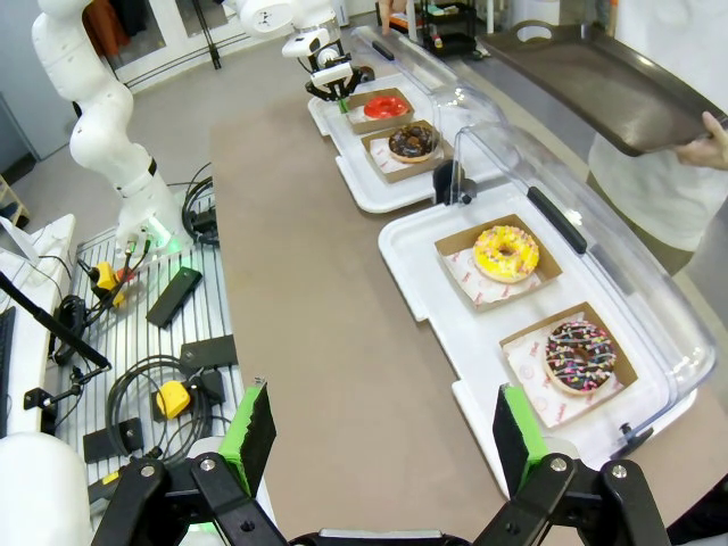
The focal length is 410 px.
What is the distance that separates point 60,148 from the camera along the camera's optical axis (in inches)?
123.34

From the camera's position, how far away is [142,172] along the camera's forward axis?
0.813m

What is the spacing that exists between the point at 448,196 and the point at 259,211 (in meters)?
0.347

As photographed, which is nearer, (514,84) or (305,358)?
(305,358)

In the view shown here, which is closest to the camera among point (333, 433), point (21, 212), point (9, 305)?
point (333, 433)

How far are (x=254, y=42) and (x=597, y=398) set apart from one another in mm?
4306

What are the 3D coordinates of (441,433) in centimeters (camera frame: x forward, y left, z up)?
(46.4, -9.2, -18.1)

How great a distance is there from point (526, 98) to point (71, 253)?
2.737 m

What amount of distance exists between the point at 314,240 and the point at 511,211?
32.7cm

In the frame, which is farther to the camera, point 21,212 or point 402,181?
point 21,212

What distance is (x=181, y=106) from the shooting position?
116.66 inches

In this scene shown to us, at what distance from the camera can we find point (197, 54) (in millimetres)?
3441

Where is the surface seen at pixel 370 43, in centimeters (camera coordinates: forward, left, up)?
(72.5, -1.1, 47.3)

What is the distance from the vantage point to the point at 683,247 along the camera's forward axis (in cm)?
59.9

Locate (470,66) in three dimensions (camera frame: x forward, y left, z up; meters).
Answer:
(2.824, -0.817, 1.670)

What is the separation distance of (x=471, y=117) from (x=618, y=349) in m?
0.374

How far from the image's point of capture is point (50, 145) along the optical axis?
10.031 feet

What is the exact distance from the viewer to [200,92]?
9.986 feet

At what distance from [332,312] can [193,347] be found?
0.335m

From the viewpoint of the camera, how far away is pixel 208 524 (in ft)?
1.787

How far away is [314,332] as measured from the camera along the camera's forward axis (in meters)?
0.576

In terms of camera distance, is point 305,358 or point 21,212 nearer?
point 305,358

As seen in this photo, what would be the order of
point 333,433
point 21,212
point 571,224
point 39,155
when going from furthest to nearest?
point 39,155 → point 21,212 → point 333,433 → point 571,224
